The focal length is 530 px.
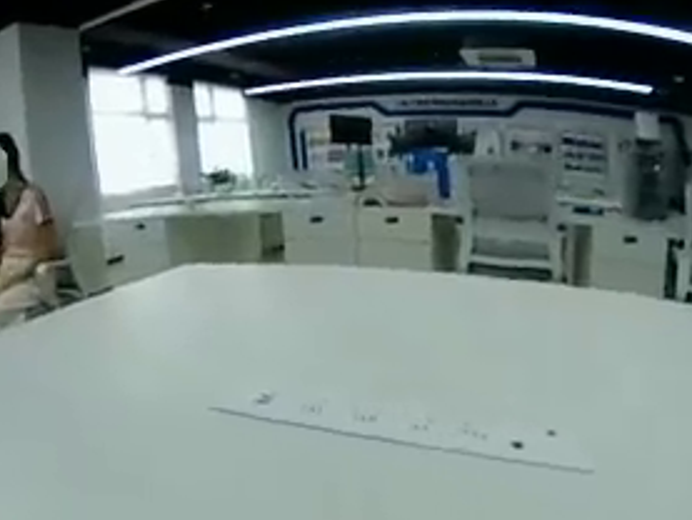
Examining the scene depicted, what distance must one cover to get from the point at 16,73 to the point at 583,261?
13.826 ft

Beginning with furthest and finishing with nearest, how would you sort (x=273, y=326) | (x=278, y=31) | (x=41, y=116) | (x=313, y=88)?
(x=313, y=88), (x=278, y=31), (x=41, y=116), (x=273, y=326)

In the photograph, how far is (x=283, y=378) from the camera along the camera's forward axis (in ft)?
1.511

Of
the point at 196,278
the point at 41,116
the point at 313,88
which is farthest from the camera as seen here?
the point at 313,88

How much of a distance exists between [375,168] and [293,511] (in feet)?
19.614

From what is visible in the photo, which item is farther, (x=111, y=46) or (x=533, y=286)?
(x=111, y=46)

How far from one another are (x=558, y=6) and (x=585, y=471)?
193.05 inches

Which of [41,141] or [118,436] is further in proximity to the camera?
[41,141]

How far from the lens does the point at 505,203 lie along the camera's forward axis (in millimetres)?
2386

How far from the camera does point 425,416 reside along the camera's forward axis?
38.5 cm

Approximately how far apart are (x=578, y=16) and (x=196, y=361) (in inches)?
193.11

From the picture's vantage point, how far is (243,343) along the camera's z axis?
55.6 centimetres

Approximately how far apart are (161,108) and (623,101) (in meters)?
6.148

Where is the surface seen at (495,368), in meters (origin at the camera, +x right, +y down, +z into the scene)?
(0.145, 0.096, 0.482)

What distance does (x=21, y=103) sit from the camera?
358.0 centimetres

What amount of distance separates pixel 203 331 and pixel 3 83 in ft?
14.097

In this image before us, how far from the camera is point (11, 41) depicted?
138.44 inches

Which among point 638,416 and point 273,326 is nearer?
point 638,416

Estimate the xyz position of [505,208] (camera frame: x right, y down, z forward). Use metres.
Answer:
(0.750, -0.264, 2.387)

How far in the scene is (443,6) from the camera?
439.7 cm

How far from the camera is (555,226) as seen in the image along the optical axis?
2321mm

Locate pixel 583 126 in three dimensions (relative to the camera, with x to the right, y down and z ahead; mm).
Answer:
(3323, -1979, 6633)

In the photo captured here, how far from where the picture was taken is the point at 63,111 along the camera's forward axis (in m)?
4.005
